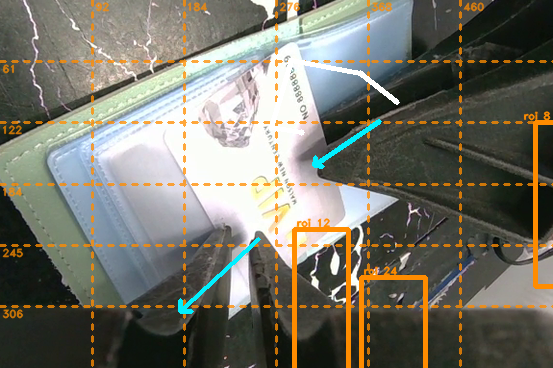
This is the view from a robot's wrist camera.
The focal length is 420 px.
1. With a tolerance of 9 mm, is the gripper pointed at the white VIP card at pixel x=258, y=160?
no
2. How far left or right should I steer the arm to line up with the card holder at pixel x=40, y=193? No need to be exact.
left by 52 mm
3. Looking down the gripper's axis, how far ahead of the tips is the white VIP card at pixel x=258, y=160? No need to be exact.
~19 mm
